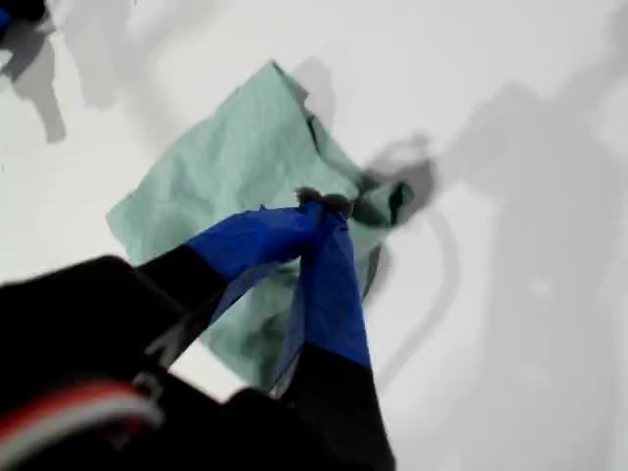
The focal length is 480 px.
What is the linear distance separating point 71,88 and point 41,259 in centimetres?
13.0

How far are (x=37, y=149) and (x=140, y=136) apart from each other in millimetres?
85

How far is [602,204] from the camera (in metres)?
0.283

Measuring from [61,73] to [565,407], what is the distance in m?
0.417

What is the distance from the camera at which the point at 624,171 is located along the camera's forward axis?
27.9cm

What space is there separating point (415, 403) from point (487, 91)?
0.655 feet

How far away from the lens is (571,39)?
0.937 ft

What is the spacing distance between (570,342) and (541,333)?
1.7cm

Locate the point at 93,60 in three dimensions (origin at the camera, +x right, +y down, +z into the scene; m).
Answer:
(-0.163, -0.132, 0.365)

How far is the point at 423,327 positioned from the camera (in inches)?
12.06

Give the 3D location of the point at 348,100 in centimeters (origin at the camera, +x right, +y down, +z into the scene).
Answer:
(2.5, -8.9, 31.7)

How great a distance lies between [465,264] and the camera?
302mm

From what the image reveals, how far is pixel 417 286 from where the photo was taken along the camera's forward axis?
0.307m

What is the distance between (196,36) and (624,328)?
13.28 inches

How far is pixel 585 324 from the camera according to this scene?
11.34 inches

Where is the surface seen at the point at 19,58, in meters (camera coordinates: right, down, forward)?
(-0.226, -0.137, 0.375)

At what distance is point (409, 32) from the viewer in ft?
1.013

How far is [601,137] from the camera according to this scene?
283mm
